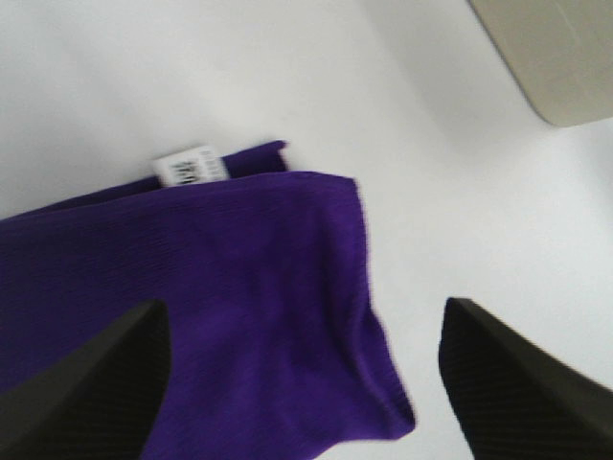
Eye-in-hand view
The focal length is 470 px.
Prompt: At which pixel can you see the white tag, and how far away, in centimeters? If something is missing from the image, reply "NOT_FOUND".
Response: column 189, row 168, 21 centimetres

